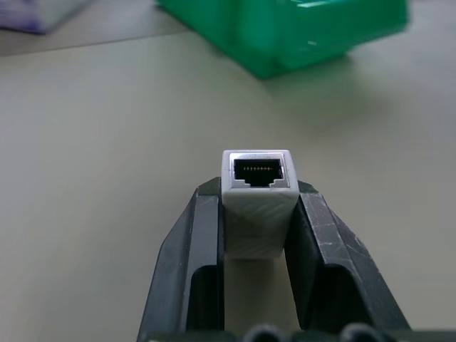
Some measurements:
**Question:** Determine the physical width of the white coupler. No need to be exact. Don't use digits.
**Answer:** Two centimetres

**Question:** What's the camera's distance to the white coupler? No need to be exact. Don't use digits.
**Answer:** Seven centimetres

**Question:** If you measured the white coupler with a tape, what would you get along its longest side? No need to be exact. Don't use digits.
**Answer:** Three centimetres

